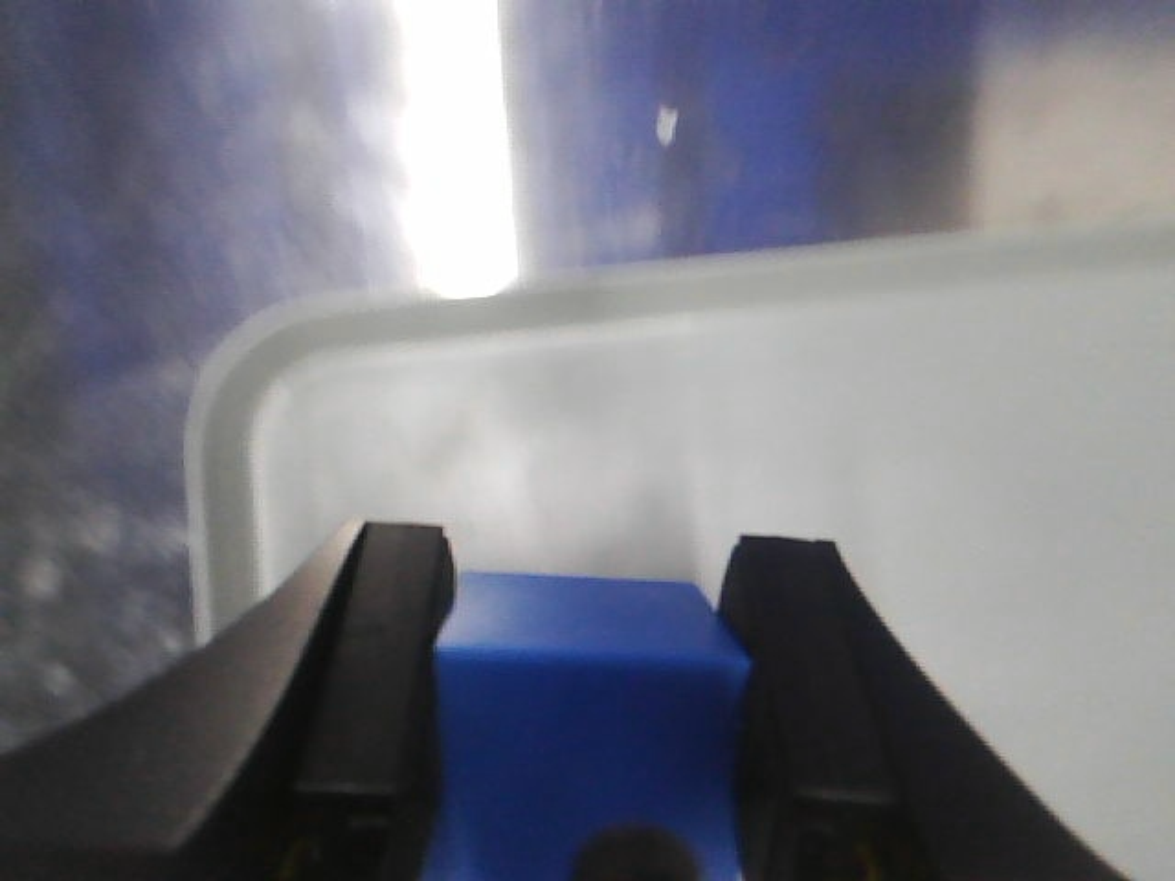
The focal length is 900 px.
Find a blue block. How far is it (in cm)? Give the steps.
Location: (588, 707)
Endpoints: (439, 726), (735, 737)
Size in the image = √((735 - 439)² + (737 - 726)²) = 296 px
True size ≈ 3.0 cm
Distance = focal length × true size / size in the image = 900 × 3.0 / 296 = 9.1 cm
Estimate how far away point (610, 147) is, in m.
0.24
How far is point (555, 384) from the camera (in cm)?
22.7
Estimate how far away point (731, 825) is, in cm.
9.3
